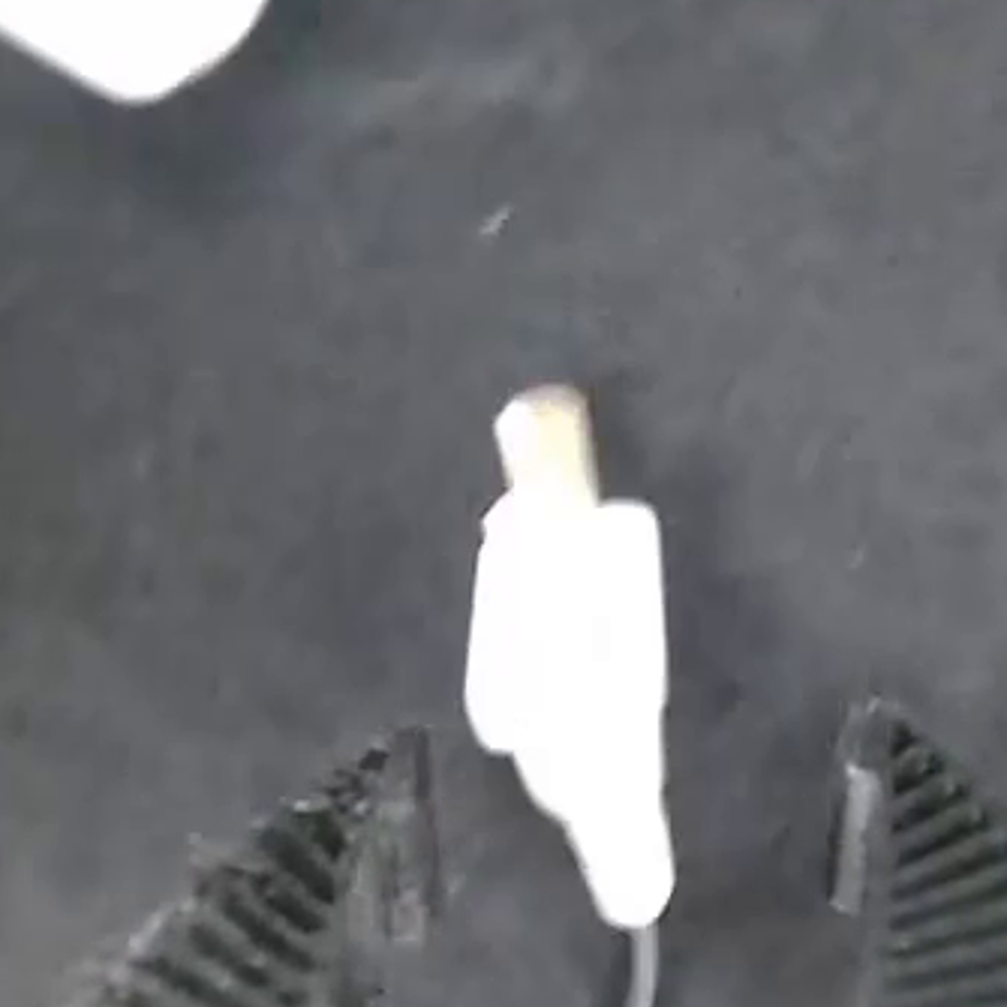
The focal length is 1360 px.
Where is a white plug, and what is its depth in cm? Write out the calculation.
Position in the image: (566, 692)
Edge pixels: (469, 660), (664, 654)
Size in pixels = √((664 − 469)² + (660 − 654)²) = 195 px
Actual size ≈ 1.7 cm
Depth = focal length × actual size / size in pixels = 1360 × 1.7 / 195 = 11.9 cm
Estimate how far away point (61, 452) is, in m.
0.12
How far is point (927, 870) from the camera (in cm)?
10.3
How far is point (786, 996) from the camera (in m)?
0.14
